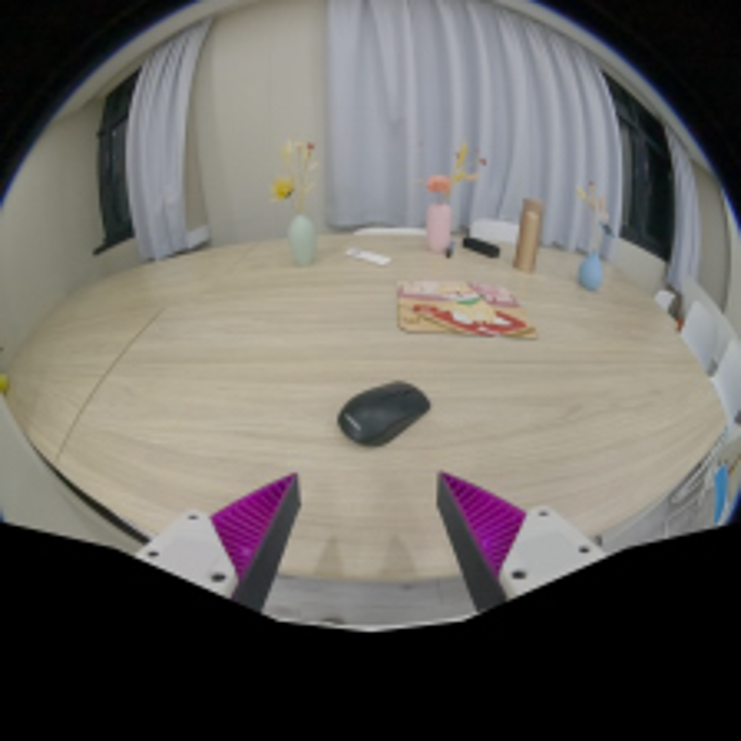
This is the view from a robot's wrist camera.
Question: Scrolling through this picture from its lower end, which of the black mouse or the pink vase do you come across first? Return JSON.
Answer: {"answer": "the black mouse"}

Question: If the image were rotated 180 degrees, which side of the tan bottle at column 527, row 239 would the black mouse be on, left or right? Return JSON.
Answer: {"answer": "right"}

Question: Using a heat-style depth colormap where near is light and far is dark, would the black mouse or the pink vase be the lighter patch? Answer the pink vase or the black mouse. Return JSON.
Answer: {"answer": "the black mouse"}

Question: Keeping the black mouse visible while masking the tan bottle at column 527, row 239, from which side of the image should a card slide in: left or right? Return JSON.
Answer: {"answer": "right"}

Question: For the tan bottle at column 527, row 239 and the black mouse to be equally far from the camera by moving only the black mouse, should the black mouse go away from the camera or toward the camera? Return JSON.
Answer: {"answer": "away from the camera"}

Question: Which of the black mouse or the tan bottle at column 527, row 239 has the larger y coordinate if y increases downward in the image? Return JSON.
Answer: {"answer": "the black mouse"}

